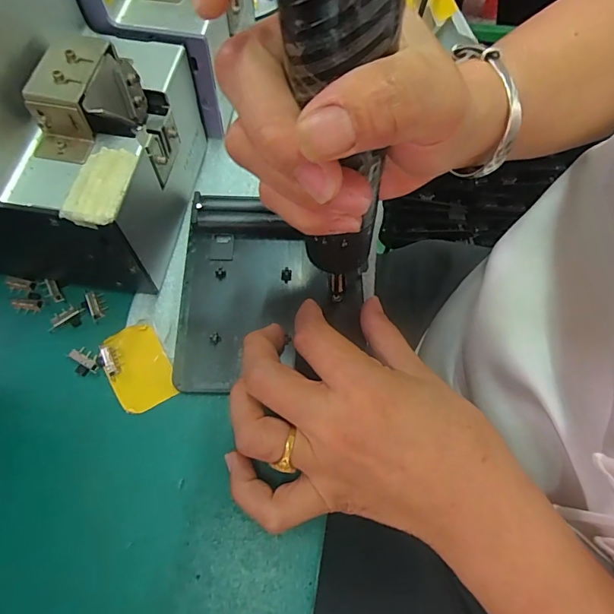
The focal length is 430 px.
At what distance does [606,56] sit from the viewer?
24.0cm

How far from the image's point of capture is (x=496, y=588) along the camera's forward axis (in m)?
0.182

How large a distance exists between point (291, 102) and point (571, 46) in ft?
0.644

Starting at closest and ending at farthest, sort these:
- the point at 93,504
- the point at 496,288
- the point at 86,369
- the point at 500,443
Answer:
the point at 500,443
the point at 93,504
the point at 86,369
the point at 496,288

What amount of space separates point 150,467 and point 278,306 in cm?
11.4

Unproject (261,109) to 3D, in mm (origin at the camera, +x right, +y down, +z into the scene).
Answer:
(-15, -63, 138)

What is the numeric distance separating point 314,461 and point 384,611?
27.7cm

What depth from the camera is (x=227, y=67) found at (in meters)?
0.141

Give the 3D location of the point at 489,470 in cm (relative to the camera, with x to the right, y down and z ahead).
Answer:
(7.8, 7.0, 18.4)

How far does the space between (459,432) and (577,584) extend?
0.075 m

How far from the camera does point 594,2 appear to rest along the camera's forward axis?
10.05 inches

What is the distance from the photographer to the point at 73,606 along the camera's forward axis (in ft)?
0.658

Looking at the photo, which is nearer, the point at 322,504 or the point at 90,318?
the point at 322,504

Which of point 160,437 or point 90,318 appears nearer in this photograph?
point 160,437

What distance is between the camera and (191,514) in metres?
0.218

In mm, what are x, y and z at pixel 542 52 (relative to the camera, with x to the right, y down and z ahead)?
(129, -140, 237)

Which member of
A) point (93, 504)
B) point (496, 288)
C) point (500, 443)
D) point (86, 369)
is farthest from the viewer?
point (496, 288)

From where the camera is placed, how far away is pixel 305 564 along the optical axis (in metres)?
0.212

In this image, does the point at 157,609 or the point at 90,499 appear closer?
the point at 157,609

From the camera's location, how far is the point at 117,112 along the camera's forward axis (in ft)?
0.697

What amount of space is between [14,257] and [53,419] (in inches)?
3.95

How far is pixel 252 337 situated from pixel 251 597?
0.124 metres

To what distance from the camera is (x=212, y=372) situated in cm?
24.7
